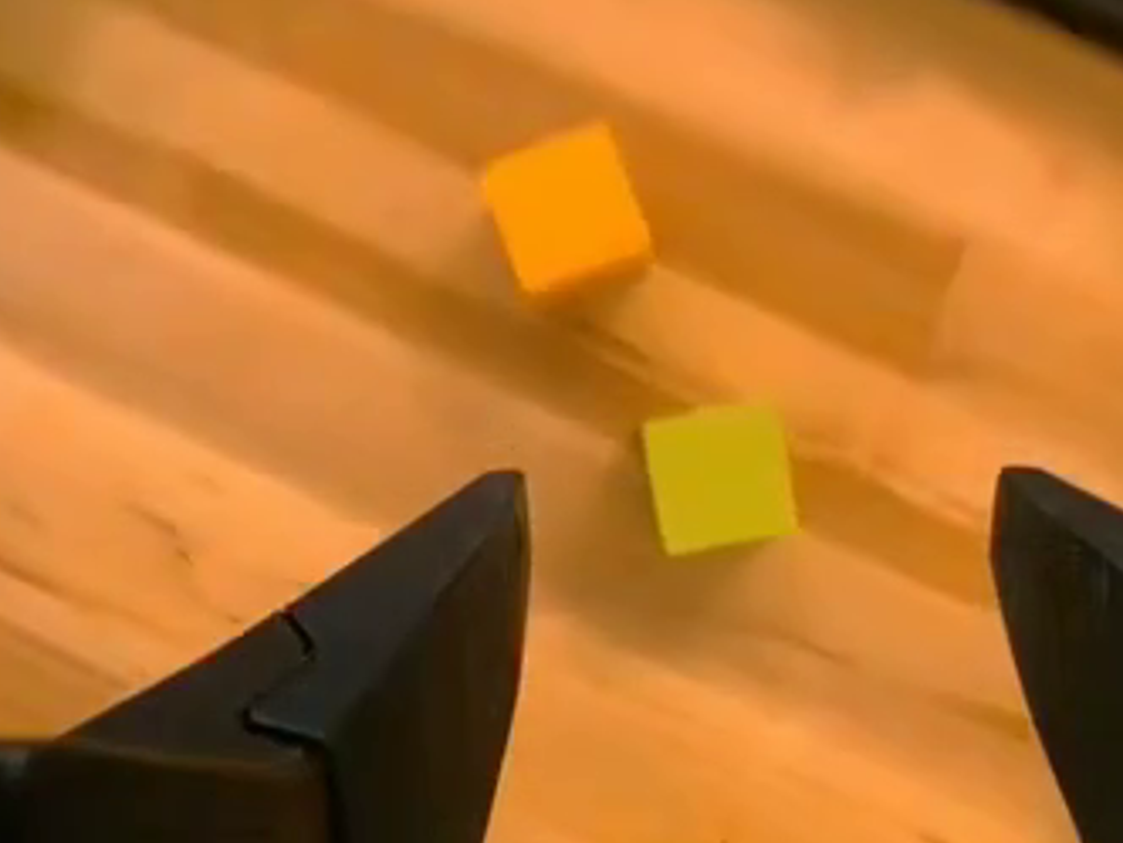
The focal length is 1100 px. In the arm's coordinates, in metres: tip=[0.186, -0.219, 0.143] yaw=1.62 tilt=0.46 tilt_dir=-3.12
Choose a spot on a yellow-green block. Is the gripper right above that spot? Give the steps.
Yellow-green block: at (722, 479)
Spot straight below the gripper: (714, 472)
Offset right in the image ≈ 0.002 m
Offset up in the image ≈ -0.001 m
Image right, in the arm's axes = (cos(yaw), sin(yaw)) = (cos(1.62), sin(1.62)) = (-0.049, 0.999)
Image up, in the arm's axes = (-sin(yaw), cos(yaw)) = (-0.999, -0.049)
Move = offset right × image right + offset up × image up = 0.002 × (-0.049, 0.999) + (-0.001) × (-0.999, -0.049) = (0.001, 0.002) m
Goal = tip + move = (0.186, -0.219) + (0.001, 0.002) = (0.187, -0.217) m
Distance to move = √(0.001² + 0.002²) = 0.002 m
Lined up (within 0.02 m)? 0.002 < 0.02, so yes
